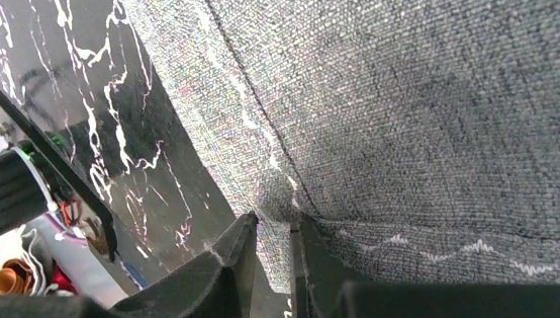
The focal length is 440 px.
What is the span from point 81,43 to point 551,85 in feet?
0.703

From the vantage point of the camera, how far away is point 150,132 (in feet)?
0.703

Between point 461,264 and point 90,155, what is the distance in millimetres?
260

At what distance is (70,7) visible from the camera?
0.706 feet

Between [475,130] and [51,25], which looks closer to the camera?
[475,130]

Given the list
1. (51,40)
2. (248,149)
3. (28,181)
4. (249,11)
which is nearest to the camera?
(249,11)

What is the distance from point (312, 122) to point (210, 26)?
4.2 cm

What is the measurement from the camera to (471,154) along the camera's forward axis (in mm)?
92

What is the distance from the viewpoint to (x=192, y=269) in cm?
9.4

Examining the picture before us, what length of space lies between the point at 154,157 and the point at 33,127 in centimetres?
22.7

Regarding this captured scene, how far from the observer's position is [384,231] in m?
0.120

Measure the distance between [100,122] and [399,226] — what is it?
197 mm

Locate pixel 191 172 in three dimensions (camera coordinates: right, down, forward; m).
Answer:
(-0.040, 0.006, 0.202)

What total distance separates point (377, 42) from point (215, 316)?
0.067m

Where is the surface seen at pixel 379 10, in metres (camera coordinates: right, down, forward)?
(0.021, -0.031, 0.093)

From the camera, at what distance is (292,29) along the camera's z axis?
4.41 inches

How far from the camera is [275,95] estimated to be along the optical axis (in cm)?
12.6

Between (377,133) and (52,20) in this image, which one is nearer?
(377,133)

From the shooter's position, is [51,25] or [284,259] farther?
[51,25]

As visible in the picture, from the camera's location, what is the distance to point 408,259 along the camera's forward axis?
0.381 feet

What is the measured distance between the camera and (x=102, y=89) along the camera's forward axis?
23.1 cm

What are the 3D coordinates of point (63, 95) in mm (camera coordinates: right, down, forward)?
(-137, -40, 281)

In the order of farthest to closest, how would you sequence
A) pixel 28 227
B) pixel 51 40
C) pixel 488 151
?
1. pixel 28 227
2. pixel 51 40
3. pixel 488 151
